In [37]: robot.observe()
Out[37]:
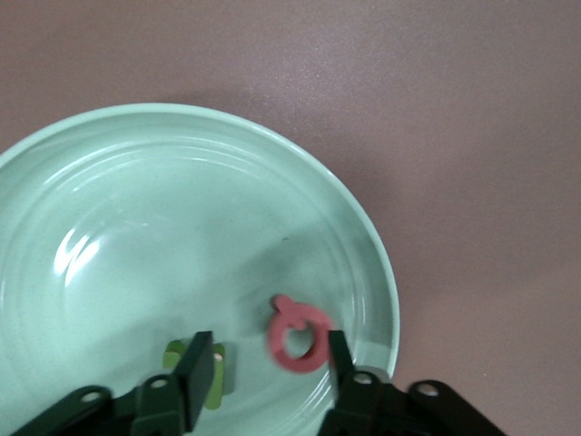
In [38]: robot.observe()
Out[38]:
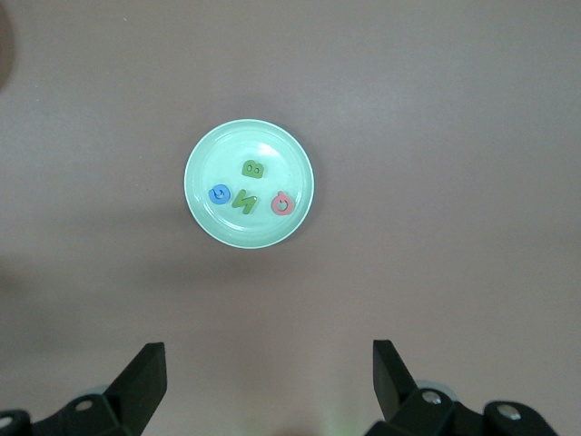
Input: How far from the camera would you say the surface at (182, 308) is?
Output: 0.603 metres.
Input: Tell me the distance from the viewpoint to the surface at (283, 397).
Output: 0.636 metres.
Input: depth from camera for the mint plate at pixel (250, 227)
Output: 0.569 metres.
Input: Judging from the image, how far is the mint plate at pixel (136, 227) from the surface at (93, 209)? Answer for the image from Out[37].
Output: 0.020 metres.
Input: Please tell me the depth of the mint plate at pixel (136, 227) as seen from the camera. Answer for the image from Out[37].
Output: 0.161 metres.
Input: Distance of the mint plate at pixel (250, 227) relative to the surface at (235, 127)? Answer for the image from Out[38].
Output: 0.158 metres.
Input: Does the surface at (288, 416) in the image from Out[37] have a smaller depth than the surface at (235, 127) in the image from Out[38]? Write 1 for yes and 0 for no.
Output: 1
